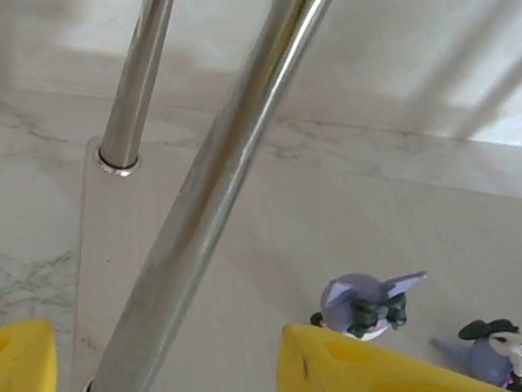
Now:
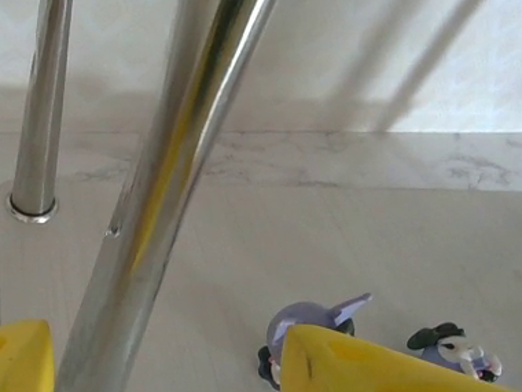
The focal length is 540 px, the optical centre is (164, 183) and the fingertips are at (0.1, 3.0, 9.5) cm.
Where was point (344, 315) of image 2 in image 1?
[397, 289]
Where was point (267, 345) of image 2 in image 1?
[319, 311]
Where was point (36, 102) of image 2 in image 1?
[134, 65]
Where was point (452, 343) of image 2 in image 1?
[505, 337]
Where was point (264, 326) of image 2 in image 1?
[318, 293]
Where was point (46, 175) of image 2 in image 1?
[133, 134]
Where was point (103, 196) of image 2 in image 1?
[179, 161]
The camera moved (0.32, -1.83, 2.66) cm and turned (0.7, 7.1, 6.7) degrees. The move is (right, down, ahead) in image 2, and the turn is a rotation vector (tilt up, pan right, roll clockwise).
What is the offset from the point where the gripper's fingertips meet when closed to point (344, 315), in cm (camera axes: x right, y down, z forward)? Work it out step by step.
Same point in image 1: (397, 289)
Lens distortion: small
Without the rotation = (397, 289) rotated by (-0.7, -7.1, -6.7) degrees = (332, 268)
Disparity in y = 268 - 315 = -47 px
Pixels from centre = 268 - 183 = 85 px
Depth = (focal length * move down - pixels from centre * move ahead) / disparity = (540 * (-1.83) - 85 * 2.66) / (-47) = (-988.2 - 226.1) / (-47) = -1214.3 / (-47) = 25.8 cm
Right of the camera = (x - centre x) * depth / focal length = (344 - 164) * 25.8 / 540 = 8.6 cm
Down from the camera = (y - centre y) * depth / focal length = (315 - 183) * 25.8 / 540 = 6.3 cm
Offset = (right, down, depth) - fingertips = (8.6, 6.3, 25.8) - (0.1, 3.0, 9.5) = (8.5, 3.3, 16.3) cm
If I closed now, would that point be between the fingertips? no
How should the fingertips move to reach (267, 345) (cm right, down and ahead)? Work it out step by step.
Same point in image 1: (319, 311)
Lens distortion: small
Without the rotation = (319, 311) rotated by (-0.7, -7.1, -6.7) degrees = (263, 300)
Disparity in y = 300 - 345 = -45 px
Pixels from centre = 300 - 183 = 117 px
Depth = (focal length * move down - pixels from centre * move ahead) / disparity = (540 * (-1.83) - 117 * 2.66) / (-45) = (-988.2 - 311.22) / (-45) = -1299.42 / (-45) = 28.9 cm
Right of the camera = (x - centre x) * depth / focal length = (267 - 164) * 28.9 / 540 = 5.5 cm
Down from the camera = (y - centre y) * depth / focal length = (345 - 183) * 28.9 / 540 = 8.7 cm
Offset = (right, down, depth) - fingertips = (5.5, 8.7, 28.9) - (0.1, 3.0, 9.5) = (5.4, 5.7, 19.4) cm
If I closed now, would that point be between the fingertips? no
